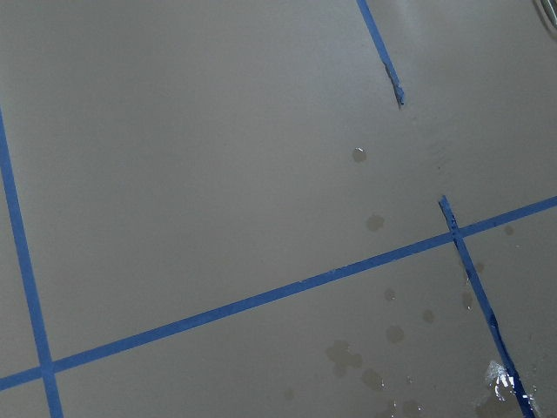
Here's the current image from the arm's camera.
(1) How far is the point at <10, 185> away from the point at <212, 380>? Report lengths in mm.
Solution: 263
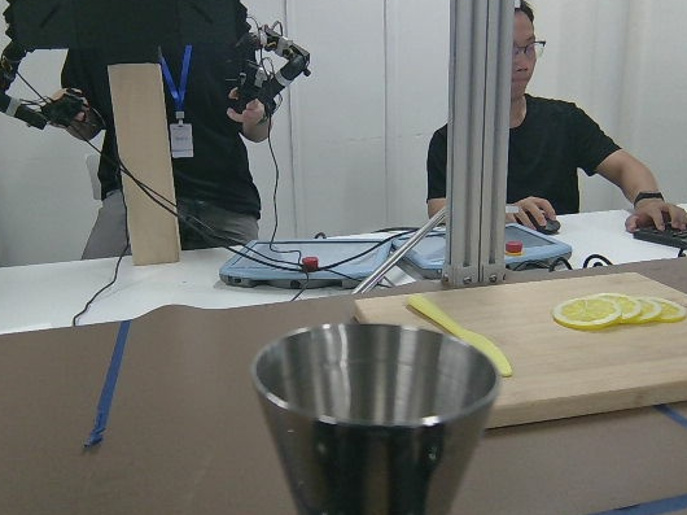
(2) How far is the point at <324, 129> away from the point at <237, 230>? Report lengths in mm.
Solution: 1080
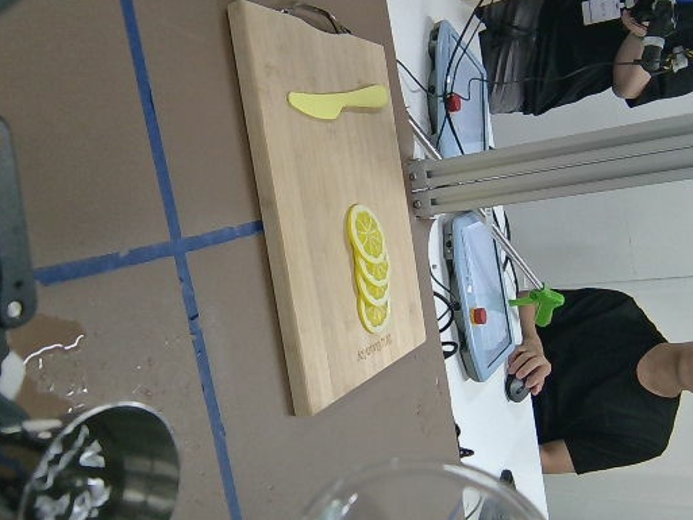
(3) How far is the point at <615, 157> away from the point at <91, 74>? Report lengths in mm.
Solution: 481
